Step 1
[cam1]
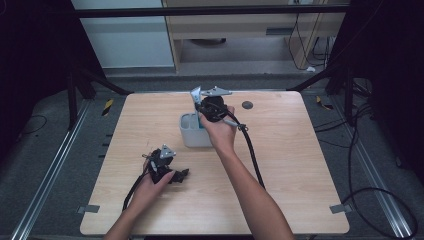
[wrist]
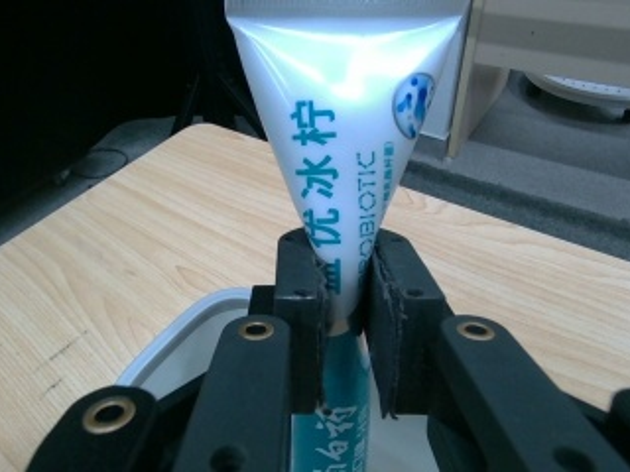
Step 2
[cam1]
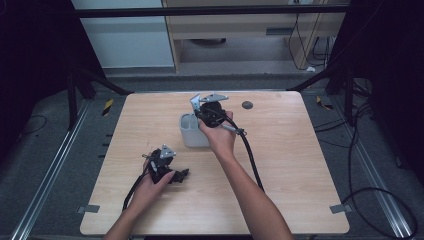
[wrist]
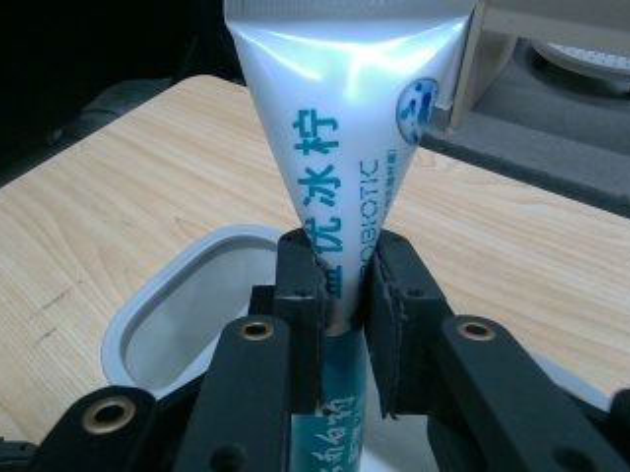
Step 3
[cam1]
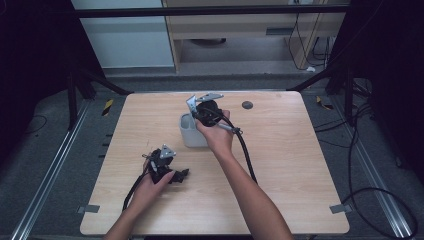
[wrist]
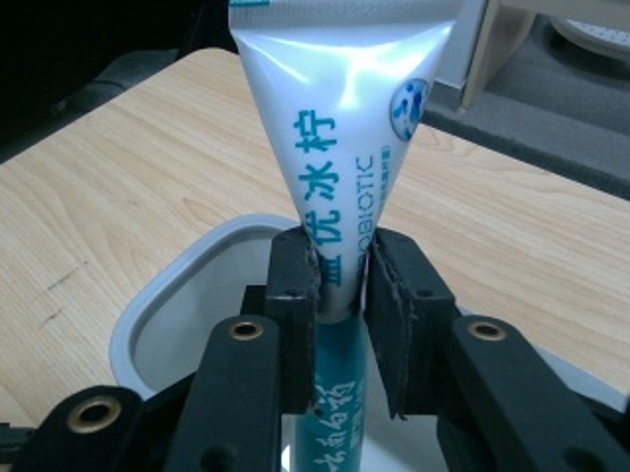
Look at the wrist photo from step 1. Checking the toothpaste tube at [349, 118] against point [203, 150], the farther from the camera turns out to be point [203, 150].
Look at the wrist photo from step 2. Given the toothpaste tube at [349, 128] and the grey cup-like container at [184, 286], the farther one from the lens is the grey cup-like container.
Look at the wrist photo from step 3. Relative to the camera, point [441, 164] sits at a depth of 33.9cm.
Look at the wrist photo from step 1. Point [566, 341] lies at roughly 27.8cm from the camera.
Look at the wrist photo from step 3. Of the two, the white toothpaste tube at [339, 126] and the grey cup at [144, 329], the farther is the grey cup.
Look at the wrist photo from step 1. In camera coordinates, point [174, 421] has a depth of 6.4cm.
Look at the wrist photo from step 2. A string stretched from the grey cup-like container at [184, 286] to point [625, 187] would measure 137.6cm.
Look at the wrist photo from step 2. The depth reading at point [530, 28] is 111.5cm.
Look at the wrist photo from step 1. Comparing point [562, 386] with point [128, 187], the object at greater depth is point [128, 187].
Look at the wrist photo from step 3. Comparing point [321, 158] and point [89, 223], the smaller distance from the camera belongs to point [321, 158].
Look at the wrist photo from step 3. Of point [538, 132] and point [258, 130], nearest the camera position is point [258, 130].
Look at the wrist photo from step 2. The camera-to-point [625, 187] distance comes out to 119.1cm.
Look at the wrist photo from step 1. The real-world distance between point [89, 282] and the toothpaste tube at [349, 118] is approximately 32.9cm.
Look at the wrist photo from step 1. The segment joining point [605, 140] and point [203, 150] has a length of 147.5cm.
